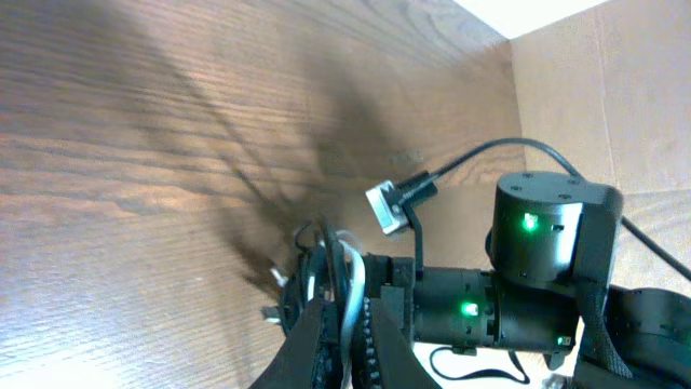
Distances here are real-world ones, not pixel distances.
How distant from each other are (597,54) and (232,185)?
2.701 ft

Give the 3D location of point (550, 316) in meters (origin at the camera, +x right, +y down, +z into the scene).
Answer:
(0.129, 0.077, 0.223)

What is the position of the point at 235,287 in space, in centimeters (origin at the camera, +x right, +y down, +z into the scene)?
(-9.3, 7.7, 29.1)

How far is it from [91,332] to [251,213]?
137 millimetres

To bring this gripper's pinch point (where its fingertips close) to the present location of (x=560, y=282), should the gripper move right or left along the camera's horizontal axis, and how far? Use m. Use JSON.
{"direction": "right", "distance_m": 0.129}

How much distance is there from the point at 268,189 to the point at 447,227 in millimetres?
325

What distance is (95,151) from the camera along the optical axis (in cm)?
23.1

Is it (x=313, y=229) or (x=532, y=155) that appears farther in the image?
(x=532, y=155)

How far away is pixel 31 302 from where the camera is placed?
7.92 inches

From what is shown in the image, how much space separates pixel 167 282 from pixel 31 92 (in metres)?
0.146

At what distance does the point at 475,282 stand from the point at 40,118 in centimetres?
29.9

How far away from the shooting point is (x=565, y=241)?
0.651ft

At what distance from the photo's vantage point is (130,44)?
0.826 ft

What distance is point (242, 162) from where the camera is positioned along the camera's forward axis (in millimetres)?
307

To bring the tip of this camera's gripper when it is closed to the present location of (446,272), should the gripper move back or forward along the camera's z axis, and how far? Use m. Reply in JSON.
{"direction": "forward", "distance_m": 0.160}

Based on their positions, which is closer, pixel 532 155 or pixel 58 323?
pixel 58 323

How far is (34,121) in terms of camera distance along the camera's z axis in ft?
0.689

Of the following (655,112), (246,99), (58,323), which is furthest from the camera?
(655,112)

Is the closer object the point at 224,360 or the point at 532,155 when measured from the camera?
the point at 224,360

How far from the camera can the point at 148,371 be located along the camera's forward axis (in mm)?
239

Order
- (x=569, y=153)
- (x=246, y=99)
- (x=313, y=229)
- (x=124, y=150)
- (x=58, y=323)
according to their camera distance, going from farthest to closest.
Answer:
(x=569, y=153), (x=313, y=229), (x=246, y=99), (x=124, y=150), (x=58, y=323)

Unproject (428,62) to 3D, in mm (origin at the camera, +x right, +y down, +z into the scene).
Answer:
(128, -212, 559)

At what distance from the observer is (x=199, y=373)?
0.263 metres

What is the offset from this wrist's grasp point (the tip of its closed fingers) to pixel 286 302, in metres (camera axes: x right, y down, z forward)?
(-0.048, 0.051, 0.181)

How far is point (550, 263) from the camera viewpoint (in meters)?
0.205

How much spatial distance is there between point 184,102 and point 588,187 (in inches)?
11.50

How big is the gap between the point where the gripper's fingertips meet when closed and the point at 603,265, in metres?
0.173
